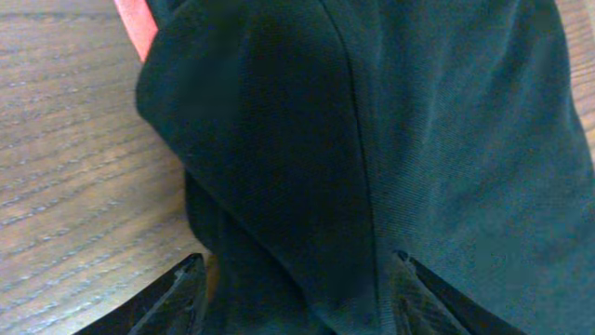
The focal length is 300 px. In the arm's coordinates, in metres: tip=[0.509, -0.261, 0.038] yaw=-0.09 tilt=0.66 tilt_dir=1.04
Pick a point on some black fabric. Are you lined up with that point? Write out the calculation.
Black fabric: pixel (366, 124)
Where the gripper would land if lowered vertically: (283, 270)
Offset right in the image: about 0.026 m
Offset up in the image: about 0.052 m
Image right, in the arm's axes = (cos(yaw), sin(yaw)) = (cos(-0.09), sin(-0.09)) = (0.996, -0.090)
Image up, in the arm's axes = (-sin(yaw), cos(yaw)) = (0.090, 0.996)
Move = offset right * image right + offset up * image up = 0.026 * (0.996, -0.090) + 0.052 * (0.090, 0.996) = (0.031, 0.049) m
Target = tip + move = (0.509, -0.261) + (0.031, 0.049) = (0.540, -0.212) m
Distance to move = sqrt(0.031^2 + 0.049^2) = 0.058 m
Lined up (within 0.02 m)? 0.058 >= 0.02, so no
